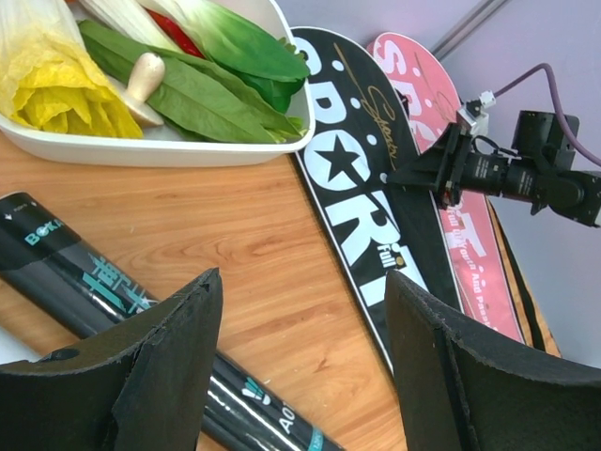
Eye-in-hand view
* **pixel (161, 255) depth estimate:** 43.6 centimetres
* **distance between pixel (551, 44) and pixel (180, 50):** 67.1 centimetres
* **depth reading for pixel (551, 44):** 74.5 centimetres
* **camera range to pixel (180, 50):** 52.1 centimetres
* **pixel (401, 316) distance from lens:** 12.1 centimetres
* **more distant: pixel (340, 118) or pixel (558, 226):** Pixel (558, 226)
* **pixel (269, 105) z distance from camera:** 48.4 centimetres
